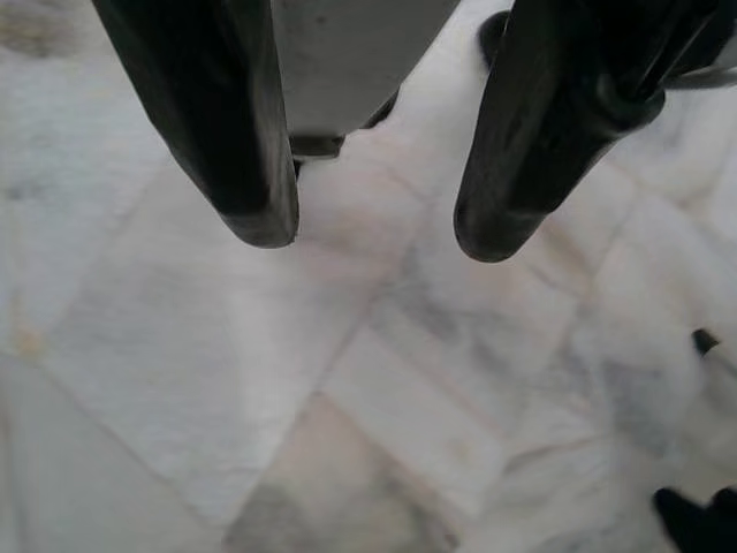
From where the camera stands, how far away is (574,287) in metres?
0.692

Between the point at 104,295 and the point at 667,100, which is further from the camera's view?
the point at 667,100

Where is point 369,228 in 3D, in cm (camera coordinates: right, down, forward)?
(0.1, -7.7, 62.8)

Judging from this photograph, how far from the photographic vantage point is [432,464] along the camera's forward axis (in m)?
0.663

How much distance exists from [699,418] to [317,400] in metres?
0.692

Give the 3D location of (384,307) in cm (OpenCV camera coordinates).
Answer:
(2.2, 3.0, 63.8)

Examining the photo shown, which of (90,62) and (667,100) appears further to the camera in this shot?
(667,100)

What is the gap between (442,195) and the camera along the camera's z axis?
64.4cm

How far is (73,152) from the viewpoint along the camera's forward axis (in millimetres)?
556

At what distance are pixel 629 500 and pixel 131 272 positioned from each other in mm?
864

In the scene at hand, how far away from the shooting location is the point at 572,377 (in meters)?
0.706

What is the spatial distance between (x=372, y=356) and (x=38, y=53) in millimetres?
551

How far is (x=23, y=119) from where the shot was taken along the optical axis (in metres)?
0.545

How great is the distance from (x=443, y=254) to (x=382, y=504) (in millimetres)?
364

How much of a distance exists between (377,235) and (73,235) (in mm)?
381

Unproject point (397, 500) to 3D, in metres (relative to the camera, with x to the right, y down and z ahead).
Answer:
(0.042, 0.307, 0.657)

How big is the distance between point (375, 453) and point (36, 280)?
0.489 meters

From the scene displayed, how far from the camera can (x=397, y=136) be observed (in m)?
0.627

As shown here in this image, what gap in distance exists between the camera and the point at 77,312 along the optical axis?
57.0cm

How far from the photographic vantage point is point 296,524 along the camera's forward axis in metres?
0.634
